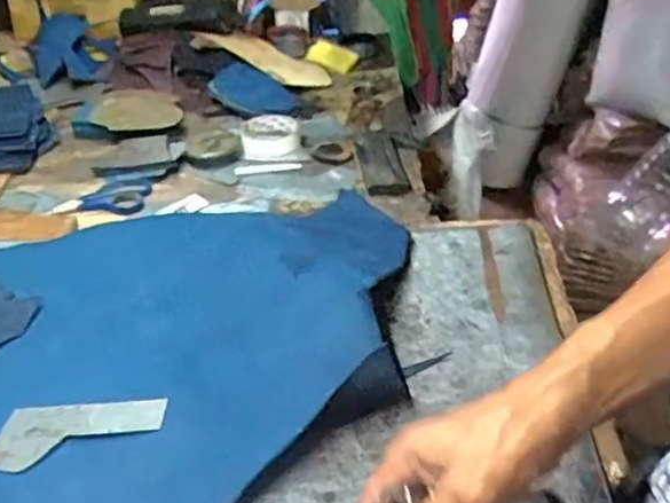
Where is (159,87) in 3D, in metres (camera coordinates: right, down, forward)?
(-0.293, -0.274, 1.135)

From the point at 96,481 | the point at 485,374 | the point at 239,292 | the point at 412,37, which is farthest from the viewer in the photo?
the point at 412,37

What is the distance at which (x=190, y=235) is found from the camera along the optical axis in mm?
774

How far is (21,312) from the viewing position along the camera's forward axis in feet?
2.154

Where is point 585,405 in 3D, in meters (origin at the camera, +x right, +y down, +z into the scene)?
(0.140, 0.086, 0.392)

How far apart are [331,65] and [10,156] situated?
57.4cm

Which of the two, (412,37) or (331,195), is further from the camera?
(412,37)

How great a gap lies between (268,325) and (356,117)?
551 mm

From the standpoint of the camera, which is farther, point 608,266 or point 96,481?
point 608,266

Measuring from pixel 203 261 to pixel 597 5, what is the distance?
1818 millimetres

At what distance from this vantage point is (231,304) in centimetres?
65.6

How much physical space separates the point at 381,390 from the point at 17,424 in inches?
11.92

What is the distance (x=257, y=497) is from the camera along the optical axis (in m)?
0.508

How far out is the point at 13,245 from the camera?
0.755 m

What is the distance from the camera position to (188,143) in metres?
0.948

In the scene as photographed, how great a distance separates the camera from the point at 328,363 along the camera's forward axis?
1.855 feet

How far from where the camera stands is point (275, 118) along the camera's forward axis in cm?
102.2

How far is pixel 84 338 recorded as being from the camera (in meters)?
0.640

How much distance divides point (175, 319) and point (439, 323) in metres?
0.249

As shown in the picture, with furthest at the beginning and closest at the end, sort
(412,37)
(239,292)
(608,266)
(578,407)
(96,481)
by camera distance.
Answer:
1. (608,266)
2. (412,37)
3. (239,292)
4. (96,481)
5. (578,407)

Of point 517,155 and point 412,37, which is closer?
point 412,37

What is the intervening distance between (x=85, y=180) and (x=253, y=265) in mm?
357

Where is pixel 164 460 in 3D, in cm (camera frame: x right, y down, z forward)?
(-13.0, 15.8, 51.7)
